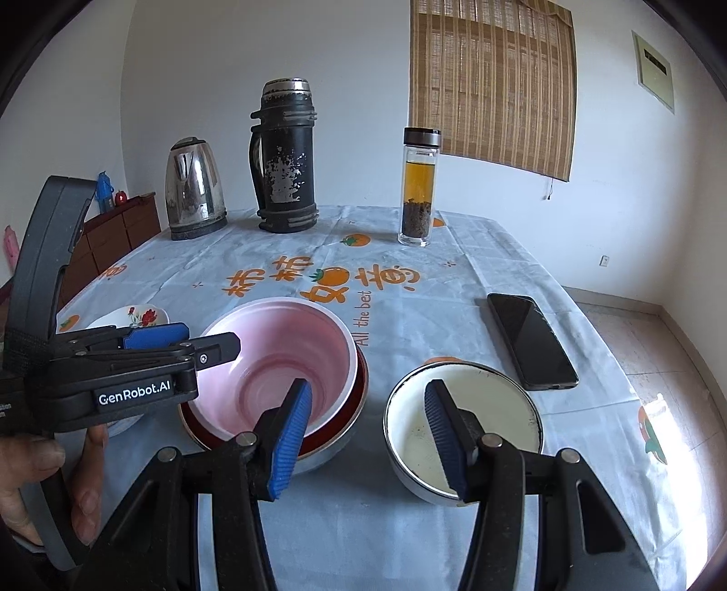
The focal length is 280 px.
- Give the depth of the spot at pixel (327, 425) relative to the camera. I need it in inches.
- 5.6 in.
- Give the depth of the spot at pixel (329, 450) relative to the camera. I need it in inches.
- 5.3 in.
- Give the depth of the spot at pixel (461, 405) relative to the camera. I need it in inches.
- 7.7 in.
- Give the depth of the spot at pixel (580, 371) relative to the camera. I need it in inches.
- 9.6 in.
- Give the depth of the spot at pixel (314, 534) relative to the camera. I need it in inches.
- 5.2 in.
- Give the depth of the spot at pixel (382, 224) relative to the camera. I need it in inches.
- 23.6 in.
